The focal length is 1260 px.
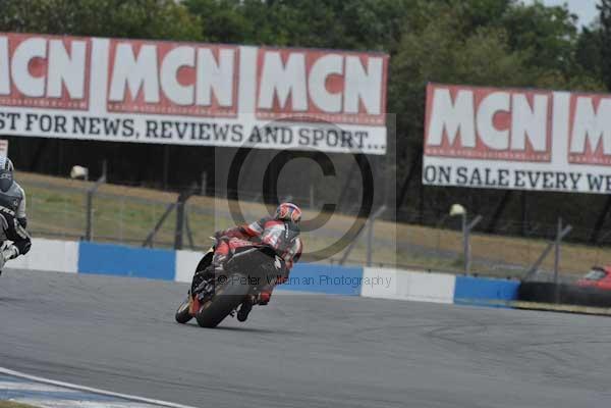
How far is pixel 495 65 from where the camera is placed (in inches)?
2362

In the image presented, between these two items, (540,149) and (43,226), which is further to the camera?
(540,149)

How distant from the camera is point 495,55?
61375mm

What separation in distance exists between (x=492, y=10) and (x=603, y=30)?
6.84m

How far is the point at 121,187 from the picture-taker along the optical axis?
39.0 m

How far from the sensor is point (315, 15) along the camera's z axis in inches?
2921

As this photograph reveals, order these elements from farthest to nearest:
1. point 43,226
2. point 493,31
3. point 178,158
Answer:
point 493,31, point 178,158, point 43,226

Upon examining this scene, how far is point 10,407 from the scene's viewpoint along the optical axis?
289 inches

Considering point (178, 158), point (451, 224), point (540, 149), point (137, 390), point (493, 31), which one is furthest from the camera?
point (493, 31)

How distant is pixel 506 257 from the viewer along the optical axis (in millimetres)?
33875

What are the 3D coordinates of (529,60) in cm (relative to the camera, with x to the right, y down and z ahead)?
(1236, -791, 6981)

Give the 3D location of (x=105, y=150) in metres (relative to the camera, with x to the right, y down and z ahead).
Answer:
(-7.62, -2.04, 48.06)

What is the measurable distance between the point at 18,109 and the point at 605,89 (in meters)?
40.3

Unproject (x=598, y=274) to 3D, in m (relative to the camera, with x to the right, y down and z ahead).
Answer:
(6.87, 1.66, 29.61)

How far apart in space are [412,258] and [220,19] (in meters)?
43.1

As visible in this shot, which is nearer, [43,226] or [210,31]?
[43,226]

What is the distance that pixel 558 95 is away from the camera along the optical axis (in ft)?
114

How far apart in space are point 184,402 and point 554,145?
2775cm

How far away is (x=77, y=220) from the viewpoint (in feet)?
94.8

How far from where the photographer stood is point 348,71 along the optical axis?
34.3m

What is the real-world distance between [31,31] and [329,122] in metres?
25.4

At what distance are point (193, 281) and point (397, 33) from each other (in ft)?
196

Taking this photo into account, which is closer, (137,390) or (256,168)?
(137,390)
